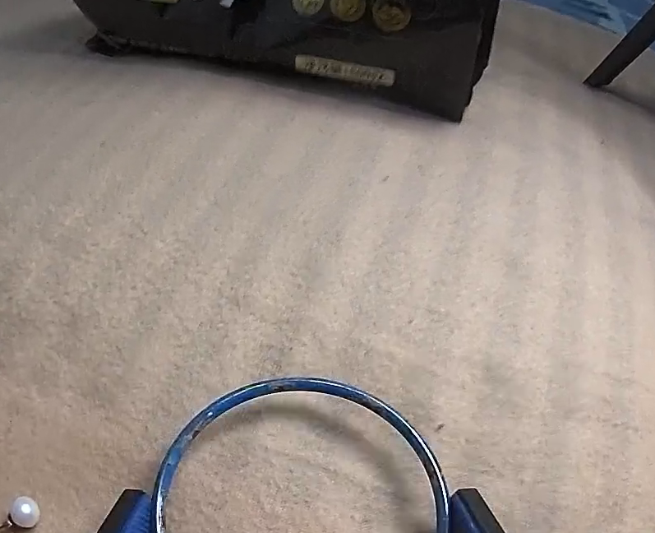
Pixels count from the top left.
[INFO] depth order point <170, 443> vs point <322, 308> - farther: point <322, 308>
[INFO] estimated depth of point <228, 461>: 120 millimeters
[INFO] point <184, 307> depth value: 150 millimeters
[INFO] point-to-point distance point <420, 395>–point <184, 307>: 75 millimeters
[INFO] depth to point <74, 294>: 152 millimeters
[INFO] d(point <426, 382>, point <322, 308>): 38 millimeters
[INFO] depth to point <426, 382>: 137 millimeters
